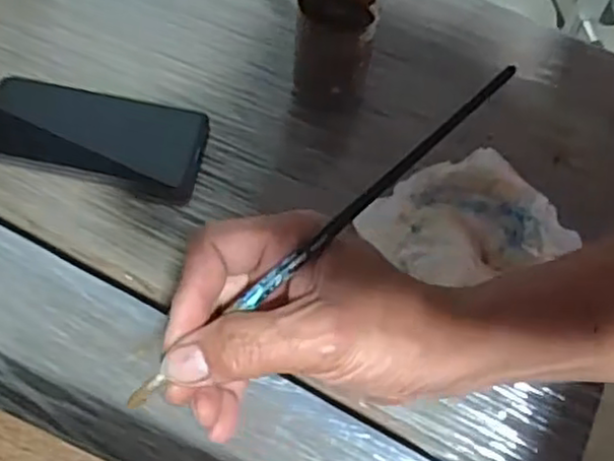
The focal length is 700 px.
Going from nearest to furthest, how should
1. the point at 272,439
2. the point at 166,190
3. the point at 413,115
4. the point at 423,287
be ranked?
the point at 423,287 → the point at 272,439 → the point at 166,190 → the point at 413,115

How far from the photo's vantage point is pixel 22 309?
0.442 metres

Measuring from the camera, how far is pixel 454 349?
0.294 metres

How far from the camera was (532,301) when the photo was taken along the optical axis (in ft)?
1.022

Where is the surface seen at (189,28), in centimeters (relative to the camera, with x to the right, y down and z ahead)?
(-10.3, -17.6, 60.8)

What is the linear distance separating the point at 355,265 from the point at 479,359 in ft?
0.217

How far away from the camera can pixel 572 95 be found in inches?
23.88

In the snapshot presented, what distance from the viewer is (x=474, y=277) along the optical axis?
47.5 centimetres

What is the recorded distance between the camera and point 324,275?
0.287 meters

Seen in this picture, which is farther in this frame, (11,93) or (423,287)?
(11,93)

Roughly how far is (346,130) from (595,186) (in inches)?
8.08

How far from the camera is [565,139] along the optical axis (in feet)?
1.932

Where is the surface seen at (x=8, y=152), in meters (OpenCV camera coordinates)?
(-0.226, -0.059, 0.521)

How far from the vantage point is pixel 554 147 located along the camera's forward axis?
0.587 metres

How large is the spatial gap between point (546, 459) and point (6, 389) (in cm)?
34.4

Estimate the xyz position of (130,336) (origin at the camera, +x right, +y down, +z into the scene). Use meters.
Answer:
(-0.112, 0.067, 0.441)

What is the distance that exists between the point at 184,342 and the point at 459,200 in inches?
12.10

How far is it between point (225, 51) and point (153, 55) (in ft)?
0.201

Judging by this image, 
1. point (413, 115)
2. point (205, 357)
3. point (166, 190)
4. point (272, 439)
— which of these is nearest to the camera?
point (205, 357)

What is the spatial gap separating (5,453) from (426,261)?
0.957 feet

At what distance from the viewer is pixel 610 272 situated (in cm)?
31.5

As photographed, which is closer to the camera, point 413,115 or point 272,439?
point 272,439
